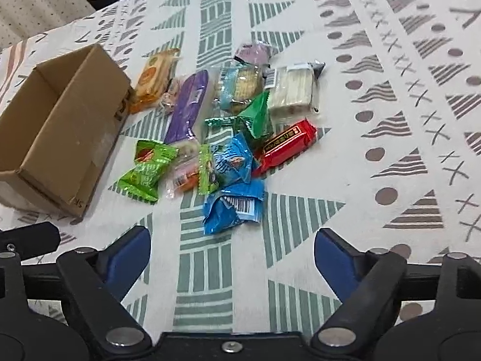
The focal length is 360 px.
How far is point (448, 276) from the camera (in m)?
0.072
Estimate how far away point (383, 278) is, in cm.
7.7
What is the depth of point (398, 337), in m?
0.053
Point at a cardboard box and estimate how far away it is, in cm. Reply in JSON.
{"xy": [42, 157], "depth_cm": 33.7}
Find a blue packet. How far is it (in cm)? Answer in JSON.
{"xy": [233, 205], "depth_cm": 29.9}
